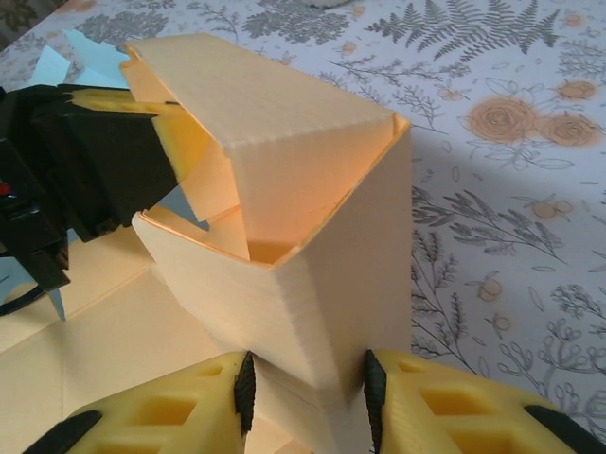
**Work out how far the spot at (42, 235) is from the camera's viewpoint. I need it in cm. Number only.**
14.5

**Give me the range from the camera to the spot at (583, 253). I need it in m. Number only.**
0.201

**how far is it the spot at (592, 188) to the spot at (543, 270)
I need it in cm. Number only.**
6.4

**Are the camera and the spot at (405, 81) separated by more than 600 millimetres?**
Nope

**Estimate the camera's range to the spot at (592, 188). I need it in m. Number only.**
0.218

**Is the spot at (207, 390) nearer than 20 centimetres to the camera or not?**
Yep

